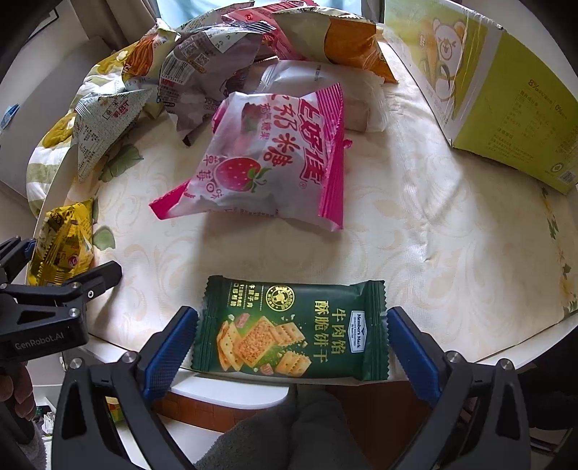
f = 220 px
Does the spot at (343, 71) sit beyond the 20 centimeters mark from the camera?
No.
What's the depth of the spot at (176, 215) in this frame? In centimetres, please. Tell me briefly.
Roughly 10 centimeters from the viewpoint.
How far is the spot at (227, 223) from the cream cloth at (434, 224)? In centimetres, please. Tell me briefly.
Roughly 13 centimeters in a straight line.
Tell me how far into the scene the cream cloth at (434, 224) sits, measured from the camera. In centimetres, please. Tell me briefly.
The camera is 12 centimeters from the cream cloth at (434, 224).
